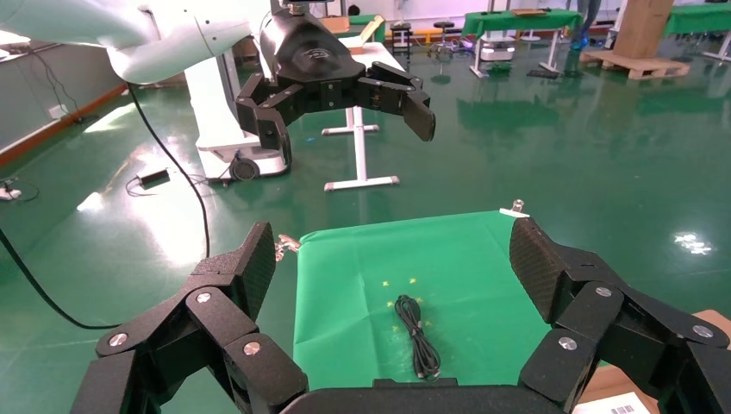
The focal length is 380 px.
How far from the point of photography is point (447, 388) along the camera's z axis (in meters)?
0.068

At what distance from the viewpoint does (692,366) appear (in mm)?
79

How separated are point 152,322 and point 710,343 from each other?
0.129 metres

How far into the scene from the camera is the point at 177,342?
9.1 centimetres

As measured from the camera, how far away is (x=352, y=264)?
0.871 meters

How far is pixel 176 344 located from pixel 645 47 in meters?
4.021

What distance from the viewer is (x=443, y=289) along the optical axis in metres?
0.799

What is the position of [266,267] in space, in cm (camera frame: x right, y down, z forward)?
(-3.7, 2.1, 13.8)

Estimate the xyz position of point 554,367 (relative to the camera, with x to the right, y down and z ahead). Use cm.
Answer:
(3.7, 3.1, 7.3)

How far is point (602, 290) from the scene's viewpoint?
9.8 cm

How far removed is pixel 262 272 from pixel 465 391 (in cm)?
8.5

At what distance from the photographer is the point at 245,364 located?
0.251 ft

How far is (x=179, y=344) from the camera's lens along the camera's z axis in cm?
9.2

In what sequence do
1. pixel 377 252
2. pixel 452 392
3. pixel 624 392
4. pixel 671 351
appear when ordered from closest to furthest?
pixel 452 392 → pixel 671 351 → pixel 624 392 → pixel 377 252

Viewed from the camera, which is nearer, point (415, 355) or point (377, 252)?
point (415, 355)

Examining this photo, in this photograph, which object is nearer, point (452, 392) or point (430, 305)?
point (452, 392)

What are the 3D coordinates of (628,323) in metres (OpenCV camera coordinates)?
(0.067, 0.029, 0.095)

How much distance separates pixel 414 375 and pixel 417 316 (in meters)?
0.119

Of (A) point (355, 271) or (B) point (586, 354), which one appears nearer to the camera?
(B) point (586, 354)

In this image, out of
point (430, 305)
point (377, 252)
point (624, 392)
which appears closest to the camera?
point (624, 392)

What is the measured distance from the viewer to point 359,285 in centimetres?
81.7

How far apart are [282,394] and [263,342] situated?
0.016 m

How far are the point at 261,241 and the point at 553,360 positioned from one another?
3.79 inches
